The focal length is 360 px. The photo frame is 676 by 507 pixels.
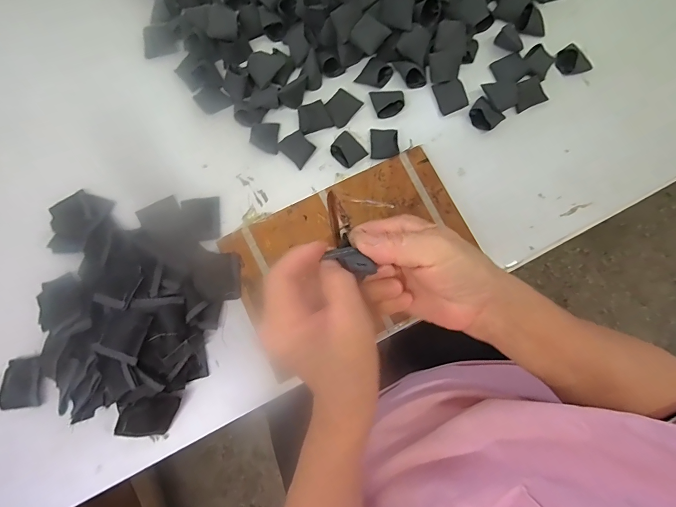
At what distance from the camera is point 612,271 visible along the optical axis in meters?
1.146

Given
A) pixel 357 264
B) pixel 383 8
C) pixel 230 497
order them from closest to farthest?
pixel 357 264 → pixel 383 8 → pixel 230 497

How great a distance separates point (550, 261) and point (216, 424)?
1127mm

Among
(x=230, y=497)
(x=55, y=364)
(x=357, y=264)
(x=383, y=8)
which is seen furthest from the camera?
(x=230, y=497)

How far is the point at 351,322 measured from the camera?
220mm

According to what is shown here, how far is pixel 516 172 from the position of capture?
44.9 cm

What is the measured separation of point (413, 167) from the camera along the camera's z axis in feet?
1.426

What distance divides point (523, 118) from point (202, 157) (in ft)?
1.365

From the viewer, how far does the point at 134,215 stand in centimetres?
43.1

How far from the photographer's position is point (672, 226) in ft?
4.088

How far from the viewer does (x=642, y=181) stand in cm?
44.6

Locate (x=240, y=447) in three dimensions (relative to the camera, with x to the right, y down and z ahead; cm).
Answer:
(-30.1, 59.0, 111.8)

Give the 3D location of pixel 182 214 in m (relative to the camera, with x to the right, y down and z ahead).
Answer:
(-0.186, -0.047, 0.425)

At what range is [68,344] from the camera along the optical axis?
0.381 metres

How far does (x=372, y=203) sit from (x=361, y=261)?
0.675ft

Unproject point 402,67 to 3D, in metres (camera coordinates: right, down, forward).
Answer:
(0.082, -0.237, 0.450)

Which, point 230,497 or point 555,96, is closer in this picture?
point 555,96

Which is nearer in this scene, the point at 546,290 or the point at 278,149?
the point at 278,149

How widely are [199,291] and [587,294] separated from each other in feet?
3.974

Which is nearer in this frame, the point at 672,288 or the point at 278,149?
the point at 278,149

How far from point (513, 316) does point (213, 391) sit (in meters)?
0.333

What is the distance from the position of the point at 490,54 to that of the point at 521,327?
38.4 centimetres

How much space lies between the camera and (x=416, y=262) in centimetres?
23.3
